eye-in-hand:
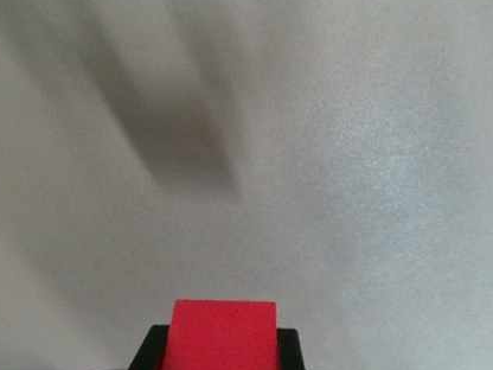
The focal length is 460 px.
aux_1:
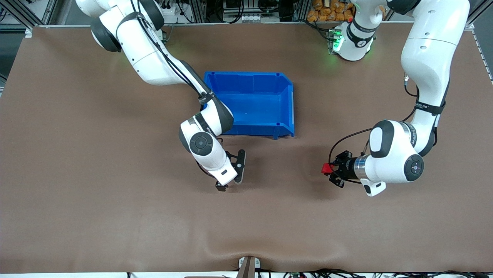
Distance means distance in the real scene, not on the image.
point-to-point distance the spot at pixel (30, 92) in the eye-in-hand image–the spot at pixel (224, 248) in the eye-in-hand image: 11.1cm
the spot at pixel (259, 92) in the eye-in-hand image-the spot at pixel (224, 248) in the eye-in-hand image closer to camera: the spot at pixel (259, 92) in the eye-in-hand image
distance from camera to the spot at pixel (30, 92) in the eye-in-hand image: 19.9cm
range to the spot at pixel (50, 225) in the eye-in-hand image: 23.0cm
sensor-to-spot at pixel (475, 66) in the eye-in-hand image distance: 17.1cm
